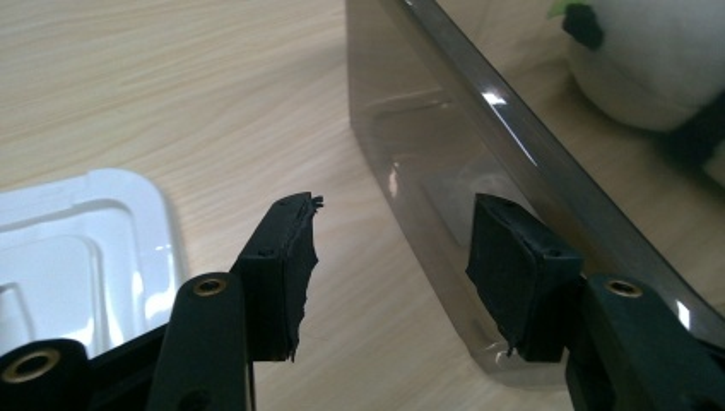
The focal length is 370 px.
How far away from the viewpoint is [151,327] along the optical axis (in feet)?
0.573

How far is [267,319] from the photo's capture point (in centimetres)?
7.5

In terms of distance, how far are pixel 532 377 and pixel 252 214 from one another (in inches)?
6.61

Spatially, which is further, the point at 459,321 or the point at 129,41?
the point at 129,41

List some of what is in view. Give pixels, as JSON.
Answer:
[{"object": "bin", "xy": [445, 146]}]

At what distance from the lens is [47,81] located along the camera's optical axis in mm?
254

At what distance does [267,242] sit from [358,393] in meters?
0.120

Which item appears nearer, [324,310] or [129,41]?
[324,310]

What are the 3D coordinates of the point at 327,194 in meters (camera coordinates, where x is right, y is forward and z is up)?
(-0.021, 0.224, 0.007)

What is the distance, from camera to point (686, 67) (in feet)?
0.689

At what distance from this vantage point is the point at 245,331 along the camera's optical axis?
6.0 cm

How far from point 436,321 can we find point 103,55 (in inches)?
11.72

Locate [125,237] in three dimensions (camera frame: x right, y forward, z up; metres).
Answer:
(-0.127, 0.198, -0.017)

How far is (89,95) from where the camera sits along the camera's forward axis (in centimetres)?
25.0

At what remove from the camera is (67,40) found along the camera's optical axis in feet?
0.914

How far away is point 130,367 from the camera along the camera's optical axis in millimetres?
63

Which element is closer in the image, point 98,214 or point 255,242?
point 255,242

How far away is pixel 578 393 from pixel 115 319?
19.3 centimetres
